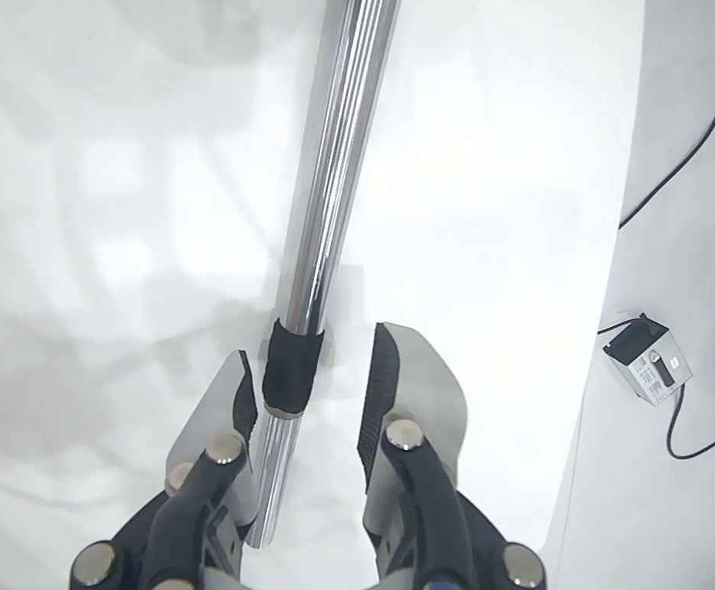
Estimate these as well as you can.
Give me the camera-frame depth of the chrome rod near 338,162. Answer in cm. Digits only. 11.8
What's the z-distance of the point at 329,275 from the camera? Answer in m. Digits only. 0.129
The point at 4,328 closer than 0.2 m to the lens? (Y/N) Y
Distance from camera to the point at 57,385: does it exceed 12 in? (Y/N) N
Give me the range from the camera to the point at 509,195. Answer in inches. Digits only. 5.7
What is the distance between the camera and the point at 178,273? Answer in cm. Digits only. 12.8
